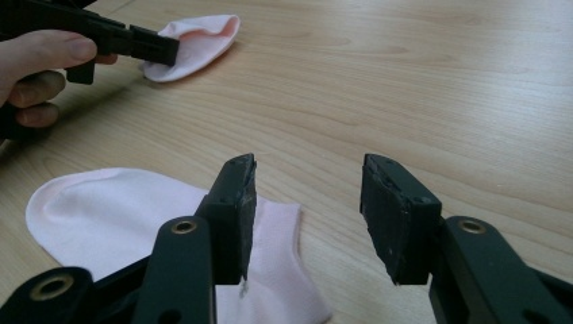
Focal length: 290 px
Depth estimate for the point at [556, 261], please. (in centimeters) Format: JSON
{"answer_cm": 12.9}
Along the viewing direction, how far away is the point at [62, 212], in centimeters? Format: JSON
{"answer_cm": 18.6}
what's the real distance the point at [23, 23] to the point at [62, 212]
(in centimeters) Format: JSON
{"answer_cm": 12.0}
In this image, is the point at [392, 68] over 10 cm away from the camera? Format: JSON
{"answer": true}
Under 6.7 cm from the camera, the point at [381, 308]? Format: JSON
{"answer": false}
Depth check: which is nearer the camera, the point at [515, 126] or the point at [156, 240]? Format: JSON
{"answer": "point at [156, 240]"}
